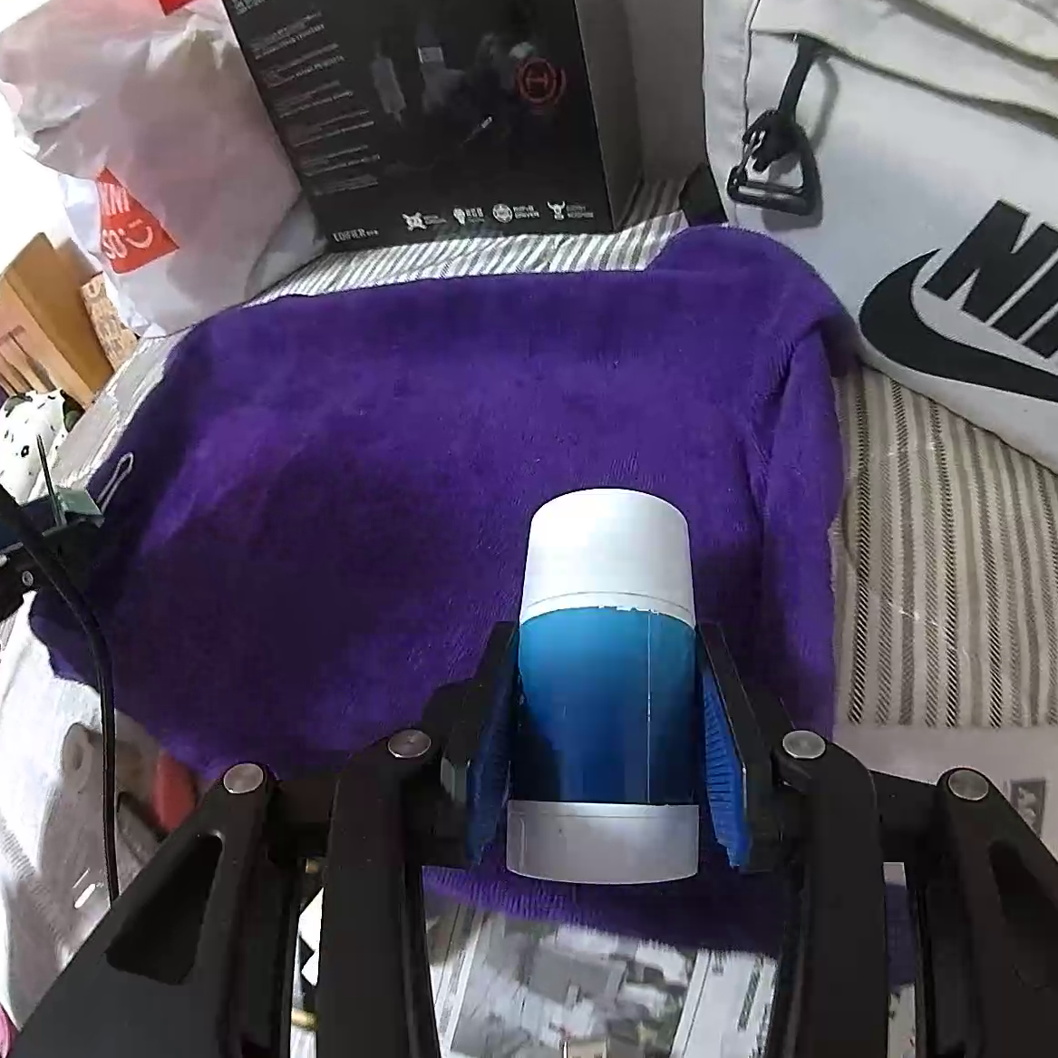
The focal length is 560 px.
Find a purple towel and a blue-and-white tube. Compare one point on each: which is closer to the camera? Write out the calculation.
Purple towel: pixel (311, 552), depth ≈ 19.3 cm
Blue-and-white tube: pixel (603, 769), depth ≈ 8.2 cm
Comparison: 8.2 < 19.3
Answer: blue-and-white tube
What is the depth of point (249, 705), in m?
0.161
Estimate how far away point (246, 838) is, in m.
0.050
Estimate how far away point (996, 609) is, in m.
0.148
